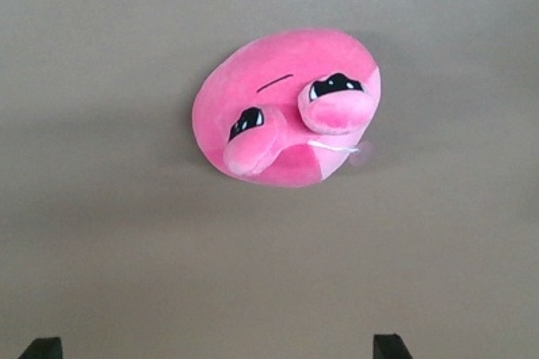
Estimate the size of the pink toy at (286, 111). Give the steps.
Real size ≈ 14.2 cm
Opposite edges: (286, 31), (286, 186)
Size in the image = 186 − 31 = 155 px
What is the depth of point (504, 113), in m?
0.584
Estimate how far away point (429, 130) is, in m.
0.591
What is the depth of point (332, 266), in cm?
63.2
